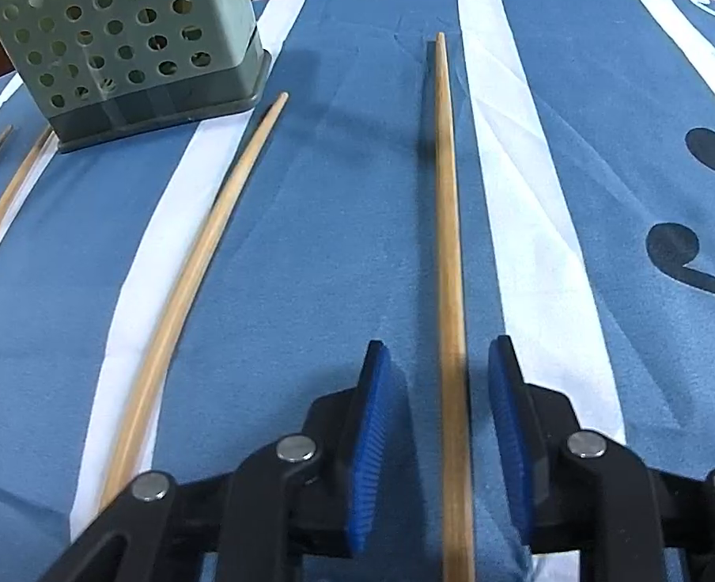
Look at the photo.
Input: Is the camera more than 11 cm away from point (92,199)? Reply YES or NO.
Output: YES.
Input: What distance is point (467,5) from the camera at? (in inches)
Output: 10.1 in.
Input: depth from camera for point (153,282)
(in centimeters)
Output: 16.8 cm.
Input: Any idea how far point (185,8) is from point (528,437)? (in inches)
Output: 8.1 in.
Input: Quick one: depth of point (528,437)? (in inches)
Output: 3.2 in.
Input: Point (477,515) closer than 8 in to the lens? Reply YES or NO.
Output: YES.
